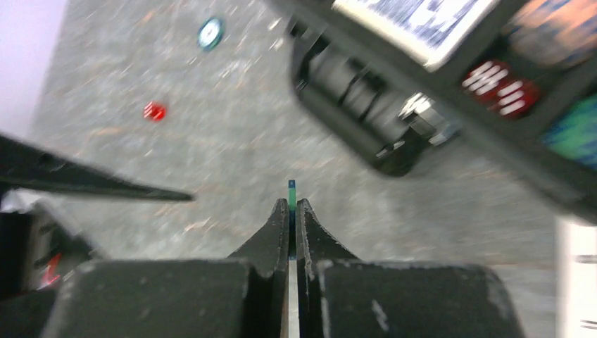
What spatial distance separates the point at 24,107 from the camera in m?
0.619

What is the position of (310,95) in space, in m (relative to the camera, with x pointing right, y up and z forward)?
(0.011, 0.063, 0.258)

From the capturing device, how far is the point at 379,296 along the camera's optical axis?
31mm

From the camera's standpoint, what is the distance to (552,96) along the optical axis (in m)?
0.154

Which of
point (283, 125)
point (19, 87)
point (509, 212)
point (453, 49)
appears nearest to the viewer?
point (453, 49)

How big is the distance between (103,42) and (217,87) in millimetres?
282

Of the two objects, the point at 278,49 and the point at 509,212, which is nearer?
the point at 509,212

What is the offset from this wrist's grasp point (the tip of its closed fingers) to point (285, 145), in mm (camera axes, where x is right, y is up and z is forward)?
(-10, 40, 143)

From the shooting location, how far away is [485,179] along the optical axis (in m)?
0.210

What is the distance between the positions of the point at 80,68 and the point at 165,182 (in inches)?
12.22

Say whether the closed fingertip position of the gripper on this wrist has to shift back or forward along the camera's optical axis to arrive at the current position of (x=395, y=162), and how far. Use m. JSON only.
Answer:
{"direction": "forward", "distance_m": 0.066}

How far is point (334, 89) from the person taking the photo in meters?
0.272

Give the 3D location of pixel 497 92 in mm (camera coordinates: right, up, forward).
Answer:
(113, 44, 170)

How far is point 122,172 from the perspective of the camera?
41.9 cm

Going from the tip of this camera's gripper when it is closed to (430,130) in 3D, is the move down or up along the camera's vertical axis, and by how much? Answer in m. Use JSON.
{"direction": "up", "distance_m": 0.041}

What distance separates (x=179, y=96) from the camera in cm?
37.7

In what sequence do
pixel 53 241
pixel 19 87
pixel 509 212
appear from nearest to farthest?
pixel 509 212, pixel 53 241, pixel 19 87

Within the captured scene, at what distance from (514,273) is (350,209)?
0.386ft

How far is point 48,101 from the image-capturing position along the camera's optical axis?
22.03 inches

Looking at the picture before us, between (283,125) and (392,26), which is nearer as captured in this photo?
(392,26)

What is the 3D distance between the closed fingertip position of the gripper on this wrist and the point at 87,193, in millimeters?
110

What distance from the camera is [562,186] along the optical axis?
0.487 feet

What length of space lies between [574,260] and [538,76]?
11.2 cm

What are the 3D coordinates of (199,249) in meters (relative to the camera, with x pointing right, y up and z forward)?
(-0.107, -0.087, 0.332)

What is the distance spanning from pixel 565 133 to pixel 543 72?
0.046m

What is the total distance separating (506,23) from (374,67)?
0.075m

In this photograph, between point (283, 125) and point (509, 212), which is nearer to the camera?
point (509, 212)
